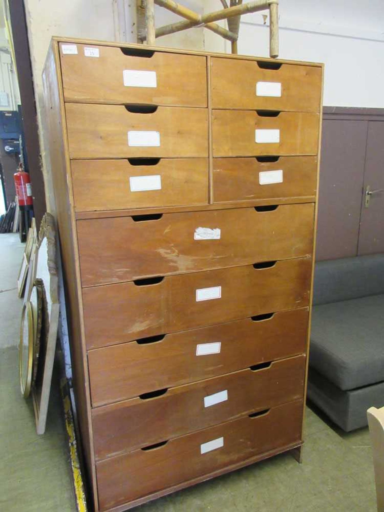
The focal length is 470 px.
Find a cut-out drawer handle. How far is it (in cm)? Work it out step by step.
Pixel: (138, 52)
Endpoints: (120, 48), (154, 54)
Size in the image = √((154 − 120)² + (54 − 48)²) = 35 px
Physical size ≈ 11.2 cm
Depth = focal length × physical size / size in the image = 470 × 11.2 / 35 = 150.4 cm
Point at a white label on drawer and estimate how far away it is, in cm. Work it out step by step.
Pixel: (139, 78)
Endpoints: (123, 76), (156, 80)
Size in the image = √((156 − 123)² + (80 − 76)²) = 33 px
Physical size ≈ 11.0 cm
Depth = focal length × physical size / size in the image = 470 × 11.0 / 33 = 156.7 cm
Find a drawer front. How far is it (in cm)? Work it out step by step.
Pixel: (191, 242)
Endpoints: (79, 252), (312, 228)
Size in the image = √((312 − 79)² + (252 − 228)²) = 234 px
Physical size ≈ 85.0 cm
Depth = focal length × physical size / size in the image = 470 × 85.0 / 234 = 170.7 cm
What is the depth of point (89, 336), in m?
1.620
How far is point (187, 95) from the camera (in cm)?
159.2
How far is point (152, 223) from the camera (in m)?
1.634
